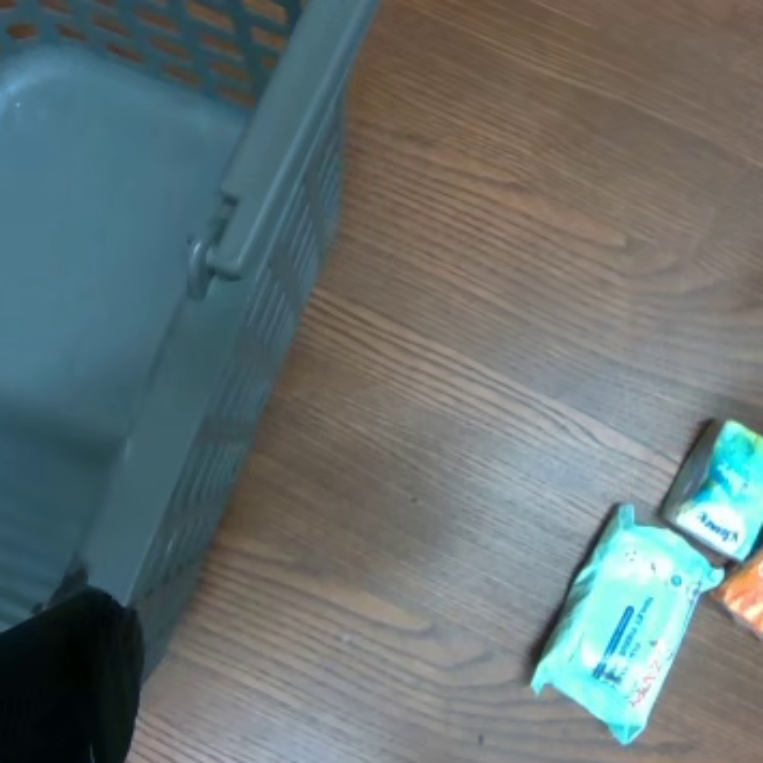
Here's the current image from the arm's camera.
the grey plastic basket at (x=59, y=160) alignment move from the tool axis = 0.250 m left, 0.012 m up
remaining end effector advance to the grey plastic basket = 0.371 m
